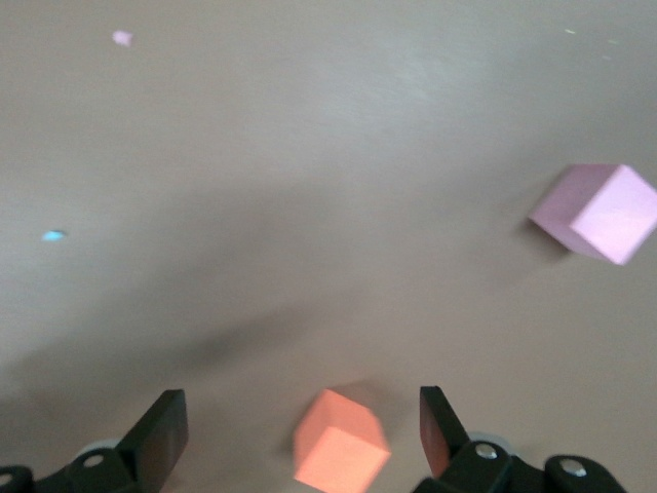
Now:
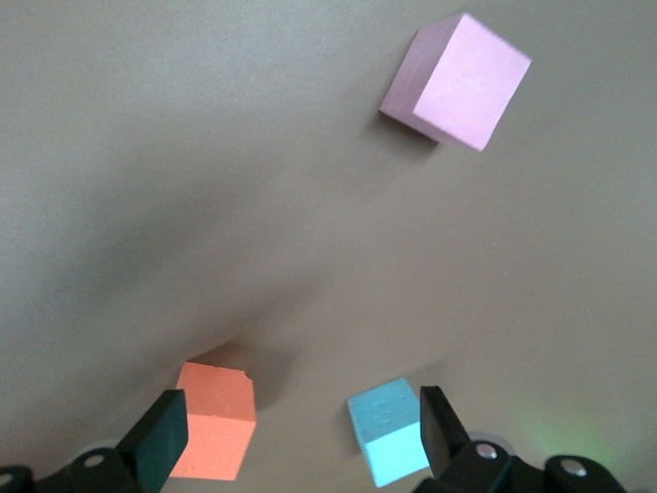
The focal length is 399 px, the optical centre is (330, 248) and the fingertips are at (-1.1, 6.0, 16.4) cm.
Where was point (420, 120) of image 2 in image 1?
[573, 233]
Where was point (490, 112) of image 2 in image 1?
[629, 237]
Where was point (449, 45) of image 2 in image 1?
[606, 183]
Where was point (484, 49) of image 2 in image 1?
[634, 190]
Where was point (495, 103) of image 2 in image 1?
[634, 231]
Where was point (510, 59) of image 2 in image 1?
[654, 201]
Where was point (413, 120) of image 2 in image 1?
[564, 231]
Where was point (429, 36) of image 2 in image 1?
[583, 172]
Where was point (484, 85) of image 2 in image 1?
[628, 216]
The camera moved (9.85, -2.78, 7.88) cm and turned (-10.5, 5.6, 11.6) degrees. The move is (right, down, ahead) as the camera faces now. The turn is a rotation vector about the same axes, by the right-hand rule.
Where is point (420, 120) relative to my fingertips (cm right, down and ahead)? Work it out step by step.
In image 1: (573, 233)
Lens distortion: small
Without the rotation = (573, 233) rotated by (10.5, -5.6, -11.6) degrees = (515, 117)
Parallax in x = 515 − 420 = 95 px
Pixels from centre = 515 − 330 = 185 px
Depth = (focal length × move right − pixels from centre × move ahead) / parallax = (399 × 9.85 − 185 × 7.88) / 95 = (3930.15 − 1457.8) / 95 = 2472.35 / 95 = 26.0 cm
Right of the camera = (x − centre x) × depth / focal length = (420 − 330) × 26.0 / 399 = 5.9 cm
Down from the camera = (y − centre y) × depth / focal length = (120 − 248) × 26.0 / 399 = -8.3 cm
From the fingertips = (right, down, depth) − fingertips = (5.9, -8.3, 26.0) − (-1.1, 6.0, 16.4) = (7.0, -14.3, 9.6) cm
Between the fingers? no
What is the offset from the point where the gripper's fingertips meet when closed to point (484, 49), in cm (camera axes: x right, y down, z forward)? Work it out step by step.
In image 1: (634, 190)
Lens distortion: small
Without the rotation = (634, 190) rotated by (10.5, -5.6, -11.6) degrees = (567, 62)
Parallax in x = 567 − 484 = 83 px
Pixels from centre = 567 − 330 = 237 px
Depth = (focal length × move right − pixels from centre × move ahead) / parallax = (399 × 9.85 − 237 × 7.88) / 83 = (3930.15 − 1867.56) / 83 = 2062.59 / 83 = 24.9 cm
Right of the camera = (x − centre x) × depth / focal length = (484 − 330) × 24.9 / 399 = 9.6 cm
Down from the camera = (y − centre y) × depth / focal length = (49 − 248) × 24.9 / 399 = -12.4 cm
From the fingertips = (right, down, depth) − fingertips = (9.6, -12.4, 24.9) − (-1.1, 6.0, 16.4) = (10.7, -18.4, 8.5) cm
Between the fingers? no
